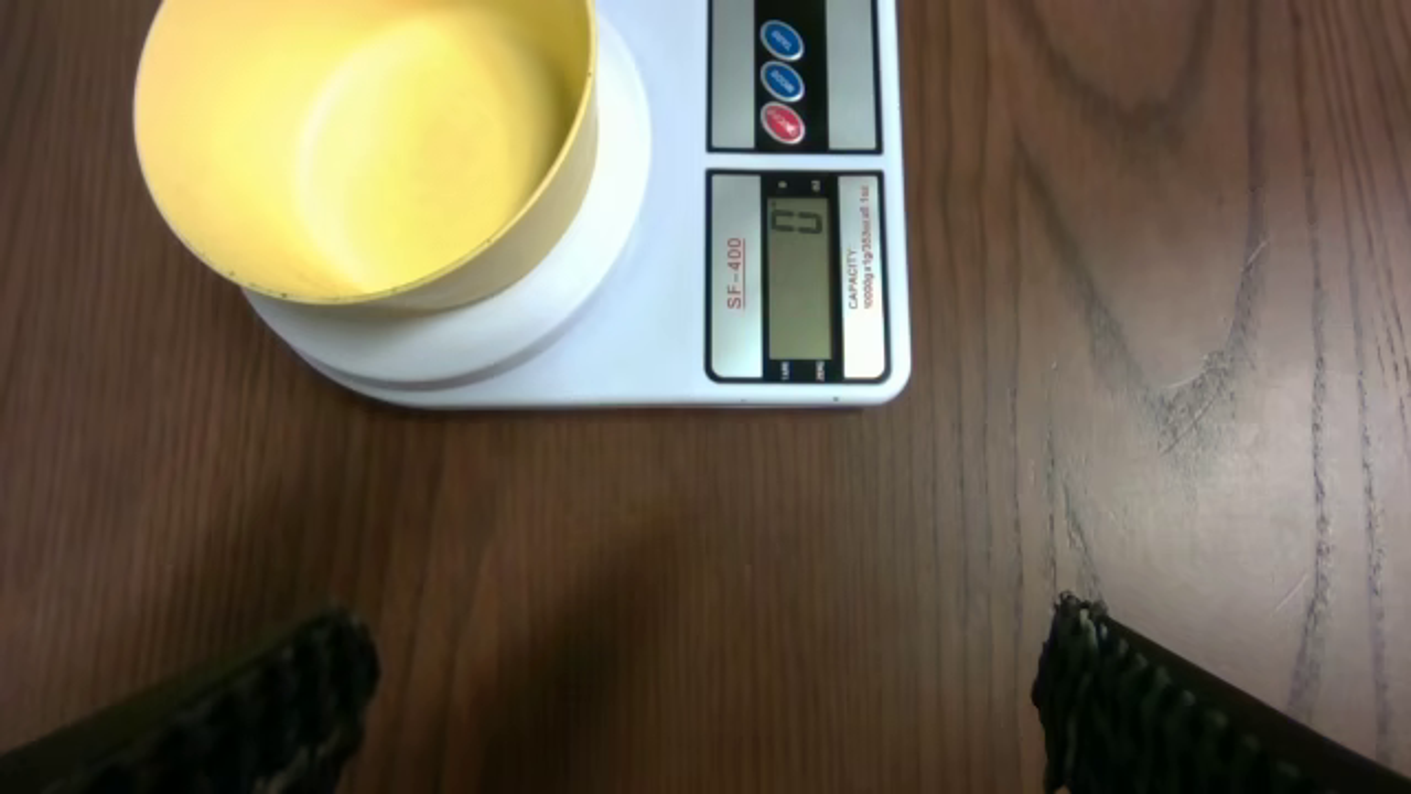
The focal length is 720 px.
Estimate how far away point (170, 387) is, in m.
0.26
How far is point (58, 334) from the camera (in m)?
0.27
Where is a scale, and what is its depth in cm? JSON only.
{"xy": [713, 296], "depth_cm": 21.8}
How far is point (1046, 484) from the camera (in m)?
0.22
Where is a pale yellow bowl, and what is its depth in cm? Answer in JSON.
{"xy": [369, 129], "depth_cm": 21.8}
